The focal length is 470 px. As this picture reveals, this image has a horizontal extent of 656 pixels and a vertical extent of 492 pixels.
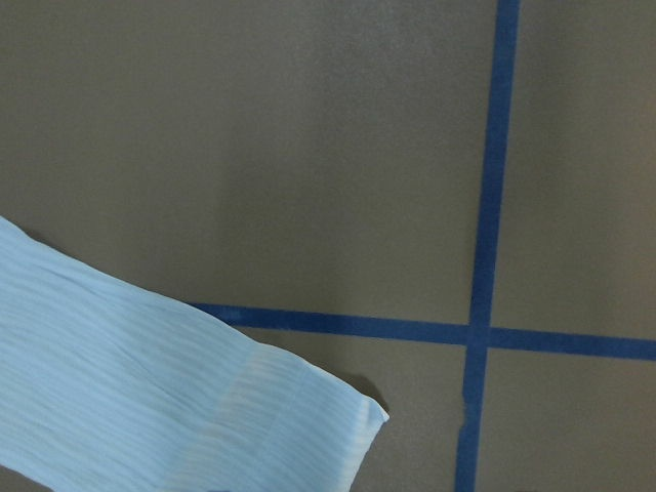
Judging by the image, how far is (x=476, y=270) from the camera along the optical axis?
22.7cm

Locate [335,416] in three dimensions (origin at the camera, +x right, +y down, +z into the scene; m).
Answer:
(0.003, 0.084, 0.231)

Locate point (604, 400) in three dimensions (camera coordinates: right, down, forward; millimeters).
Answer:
(132, 75, 228)

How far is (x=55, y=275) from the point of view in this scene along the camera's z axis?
0.24m

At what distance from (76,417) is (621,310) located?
0.910ft

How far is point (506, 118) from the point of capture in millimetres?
220

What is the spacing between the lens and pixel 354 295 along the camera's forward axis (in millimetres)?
232

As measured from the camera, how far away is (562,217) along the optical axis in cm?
22.2

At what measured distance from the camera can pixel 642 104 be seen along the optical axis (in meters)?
0.22

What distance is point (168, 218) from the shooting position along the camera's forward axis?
237 mm

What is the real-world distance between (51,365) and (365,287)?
6.60 inches

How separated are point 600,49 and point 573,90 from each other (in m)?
0.02

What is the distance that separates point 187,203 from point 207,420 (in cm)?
10.9

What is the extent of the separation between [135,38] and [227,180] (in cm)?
8.3

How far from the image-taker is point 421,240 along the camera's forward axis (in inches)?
8.96

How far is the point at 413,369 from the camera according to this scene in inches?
9.18

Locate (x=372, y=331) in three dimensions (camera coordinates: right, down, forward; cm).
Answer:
(2.1, 4.3, 23.3)

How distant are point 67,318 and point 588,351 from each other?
25.9 centimetres
